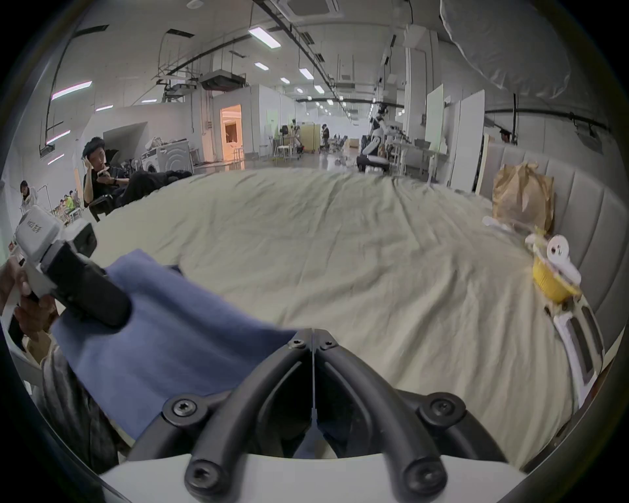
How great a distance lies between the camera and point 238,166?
4917mm

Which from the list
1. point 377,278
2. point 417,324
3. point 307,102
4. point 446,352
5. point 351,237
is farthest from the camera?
point 307,102

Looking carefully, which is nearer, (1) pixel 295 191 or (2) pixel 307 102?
(1) pixel 295 191

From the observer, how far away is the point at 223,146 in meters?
5.843

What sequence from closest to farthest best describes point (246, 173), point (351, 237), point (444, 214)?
point (351, 237) < point (444, 214) < point (246, 173)

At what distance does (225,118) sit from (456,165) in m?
7.540

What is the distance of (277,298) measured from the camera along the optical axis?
8.42 inches

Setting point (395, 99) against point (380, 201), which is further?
point (395, 99)

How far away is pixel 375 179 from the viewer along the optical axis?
2.594 feet

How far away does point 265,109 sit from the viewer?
5.271m

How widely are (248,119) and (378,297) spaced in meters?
7.515

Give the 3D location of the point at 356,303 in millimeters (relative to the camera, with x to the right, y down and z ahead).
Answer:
(49, 61, 210)

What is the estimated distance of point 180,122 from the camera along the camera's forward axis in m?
4.626

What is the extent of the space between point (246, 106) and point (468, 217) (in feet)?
24.745

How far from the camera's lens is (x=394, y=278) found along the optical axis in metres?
0.246

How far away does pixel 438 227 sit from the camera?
394mm

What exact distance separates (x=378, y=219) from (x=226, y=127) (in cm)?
787.4

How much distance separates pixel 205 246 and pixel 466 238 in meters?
0.570

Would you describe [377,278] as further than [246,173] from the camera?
No

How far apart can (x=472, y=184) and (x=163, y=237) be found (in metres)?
3.140

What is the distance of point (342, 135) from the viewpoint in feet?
19.459

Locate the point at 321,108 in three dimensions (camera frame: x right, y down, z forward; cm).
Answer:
(23.7, -544.3, 570.7)

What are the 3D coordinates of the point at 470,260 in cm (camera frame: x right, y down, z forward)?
(30.6, 1.8, 28.1)
